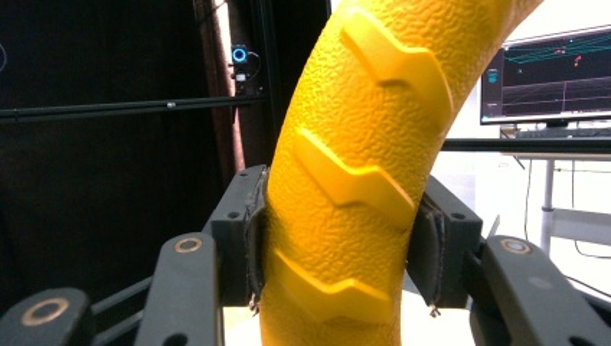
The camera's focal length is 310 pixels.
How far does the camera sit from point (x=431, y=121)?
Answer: Maybe 64 millimeters.
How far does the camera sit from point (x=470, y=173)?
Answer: Maybe 1526 millimeters.
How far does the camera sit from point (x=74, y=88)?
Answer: Maybe 1007 millimeters.
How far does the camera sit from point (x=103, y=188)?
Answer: Maybe 1088 millimeters.
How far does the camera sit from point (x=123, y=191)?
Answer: Maybe 1136 millimeters.
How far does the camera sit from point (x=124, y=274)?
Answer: Maybe 1159 millimeters.
